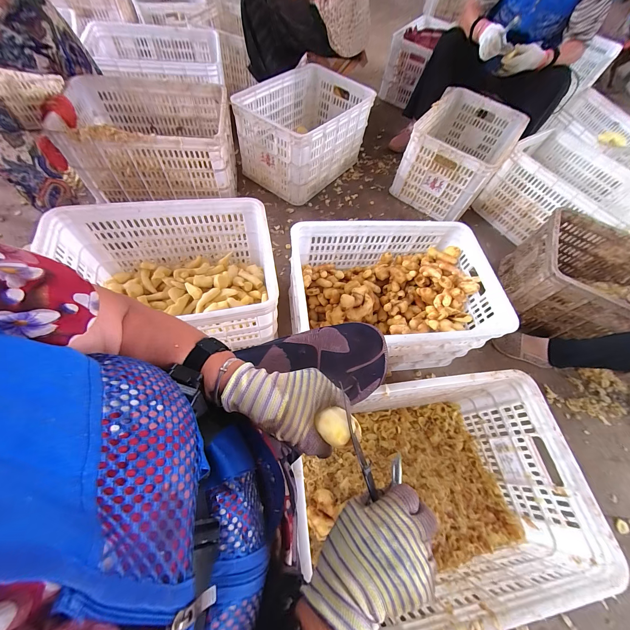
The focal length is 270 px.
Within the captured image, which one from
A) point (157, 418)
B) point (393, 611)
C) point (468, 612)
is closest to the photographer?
point (157, 418)

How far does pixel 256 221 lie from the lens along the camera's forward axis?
0.78 m

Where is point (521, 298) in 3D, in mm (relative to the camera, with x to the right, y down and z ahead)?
(676, -55, 875)

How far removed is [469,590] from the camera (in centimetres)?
45.3

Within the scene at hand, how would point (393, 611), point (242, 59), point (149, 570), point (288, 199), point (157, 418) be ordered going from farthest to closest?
point (242, 59) → point (288, 199) → point (393, 611) → point (157, 418) → point (149, 570)

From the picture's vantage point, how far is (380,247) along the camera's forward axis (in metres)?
0.83

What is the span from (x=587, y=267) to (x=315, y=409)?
125.8 centimetres

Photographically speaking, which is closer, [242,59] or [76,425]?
[76,425]

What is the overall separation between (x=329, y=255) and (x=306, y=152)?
0.41 meters

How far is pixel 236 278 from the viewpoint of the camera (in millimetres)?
843

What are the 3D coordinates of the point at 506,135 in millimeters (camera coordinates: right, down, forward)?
(887, -829, 1239)

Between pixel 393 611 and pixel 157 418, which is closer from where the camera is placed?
pixel 157 418

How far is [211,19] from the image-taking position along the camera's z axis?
1255mm

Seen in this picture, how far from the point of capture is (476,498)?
63.5 cm

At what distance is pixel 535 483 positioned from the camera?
1.850 feet

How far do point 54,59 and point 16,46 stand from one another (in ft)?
0.27

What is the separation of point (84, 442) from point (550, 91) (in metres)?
1.79

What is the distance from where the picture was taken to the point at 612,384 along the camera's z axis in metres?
0.89

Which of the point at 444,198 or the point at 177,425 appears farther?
the point at 444,198

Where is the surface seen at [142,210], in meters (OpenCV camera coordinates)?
(-0.438, -0.267, 0.680)

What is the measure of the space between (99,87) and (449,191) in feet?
4.34

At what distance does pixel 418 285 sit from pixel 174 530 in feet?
2.62

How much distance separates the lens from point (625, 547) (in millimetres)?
679
